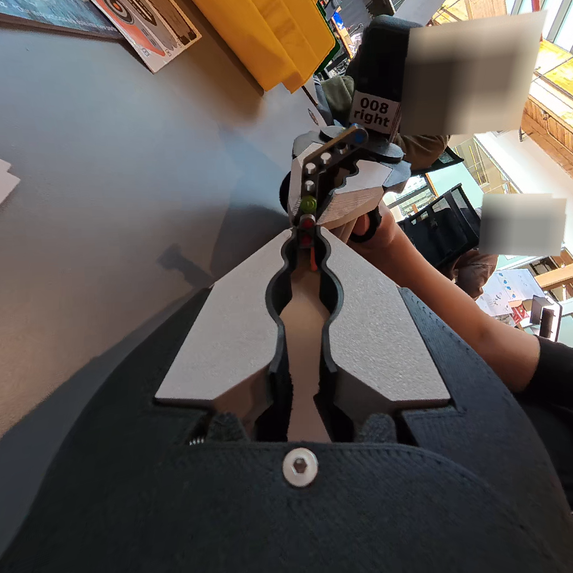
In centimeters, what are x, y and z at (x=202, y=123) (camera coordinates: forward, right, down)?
(22.1, -6.2, -12.5)

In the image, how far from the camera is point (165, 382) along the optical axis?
7.3 centimetres

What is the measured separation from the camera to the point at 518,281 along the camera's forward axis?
90.47 inches

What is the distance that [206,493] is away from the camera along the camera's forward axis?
0.05 metres

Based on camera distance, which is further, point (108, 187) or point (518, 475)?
point (108, 187)

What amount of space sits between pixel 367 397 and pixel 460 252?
169.8 cm

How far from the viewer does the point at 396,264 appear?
334 mm

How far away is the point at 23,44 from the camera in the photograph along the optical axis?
0.13 metres

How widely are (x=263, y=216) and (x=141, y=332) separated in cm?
14.3

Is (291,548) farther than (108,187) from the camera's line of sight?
No

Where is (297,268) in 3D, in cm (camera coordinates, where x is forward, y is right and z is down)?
(25.6, 1.2, -1.8)

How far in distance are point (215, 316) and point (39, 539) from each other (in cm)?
5.0

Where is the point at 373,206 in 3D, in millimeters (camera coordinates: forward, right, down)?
(186, 58, -53)

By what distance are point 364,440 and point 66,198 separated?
13.4cm

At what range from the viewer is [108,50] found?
170mm

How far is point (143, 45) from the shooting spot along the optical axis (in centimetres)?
19.4

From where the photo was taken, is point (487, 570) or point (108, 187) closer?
point (487, 570)

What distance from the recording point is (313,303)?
0.830 feet

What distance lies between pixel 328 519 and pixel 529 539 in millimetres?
28

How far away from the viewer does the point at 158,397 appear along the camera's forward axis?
0.07 m

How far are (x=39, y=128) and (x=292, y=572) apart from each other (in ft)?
0.53
